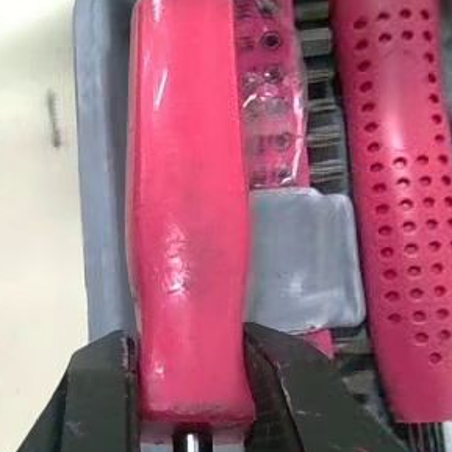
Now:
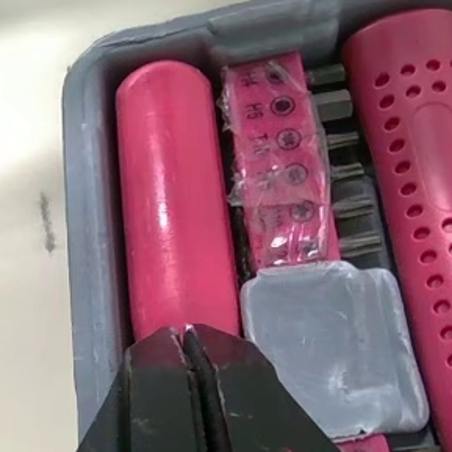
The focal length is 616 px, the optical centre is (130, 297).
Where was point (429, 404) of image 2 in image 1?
[366, 306]
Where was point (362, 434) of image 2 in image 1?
[312, 328]
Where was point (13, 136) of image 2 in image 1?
[21, 41]
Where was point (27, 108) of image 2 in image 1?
[34, 13]
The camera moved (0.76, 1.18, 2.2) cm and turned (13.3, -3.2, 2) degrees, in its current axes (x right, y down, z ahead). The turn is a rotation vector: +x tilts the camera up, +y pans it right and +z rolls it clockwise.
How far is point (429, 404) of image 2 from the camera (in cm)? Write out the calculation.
In image 1: (366, 306)
Lens distortion: small
With the camera's turn undone = (366, 306) rotated by (-13.3, 3.2, -2) degrees = (417, 445)
Parallax in y = 445 - 404 = 41 px
Pixels from centre = 445 - 297 = 148 px
Depth = (focal length * move down - pixels from centre * move ahead) / parallax = (616 * 1.18 - 148 * 2.2) / 41 = (726.88 - 325.6) / 41 = 401.28 / 41 = 9.8 cm
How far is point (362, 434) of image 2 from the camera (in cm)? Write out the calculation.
In image 1: (312, 328)
Lens distortion: small
With the camera's turn undone = (312, 328) rotated by (-13.3, 3.2, -2) degrees = (362, 470)
Parallax in y = 470 - 434 = 36 px
Pixels from centre = 470 - 297 = 173 px
Depth = (focal length * move down - pixels from centre * move ahead) / parallax = (616 * 1.18 - 173 * 2.2) / 36 = (726.88 - 380.6) / 36 = 346.28 / 36 = 9.6 cm
